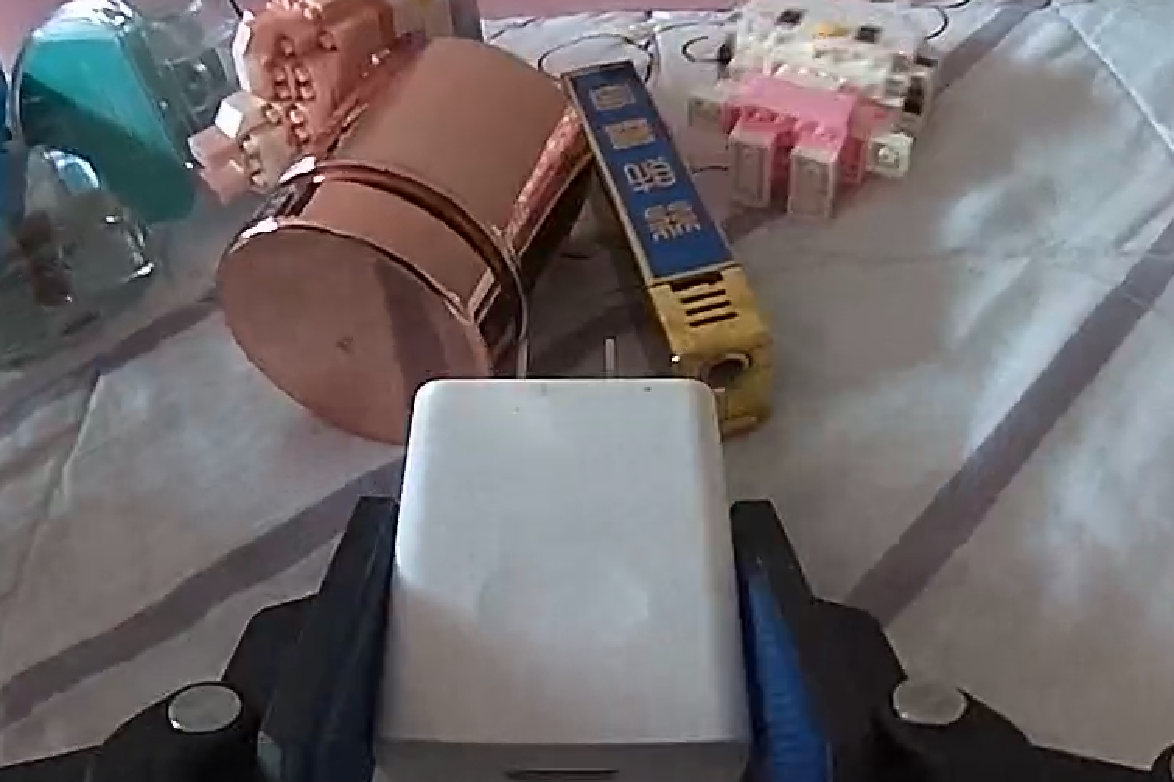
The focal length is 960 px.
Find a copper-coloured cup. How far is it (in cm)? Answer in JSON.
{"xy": [389, 260], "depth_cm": 12.4}
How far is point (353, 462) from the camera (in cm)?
14.2
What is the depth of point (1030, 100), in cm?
18.6
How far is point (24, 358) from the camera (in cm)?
16.4
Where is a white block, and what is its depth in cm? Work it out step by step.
Pixel: (562, 633)
Endpoints: (392, 593), (734, 593)
Span in the image = 734 - 392 = 342 px
Actual span ~ 3.5 cm
Distance from the camera = focal length * actual span / span in the image = 960 * 3.5 / 342 = 9.8 cm
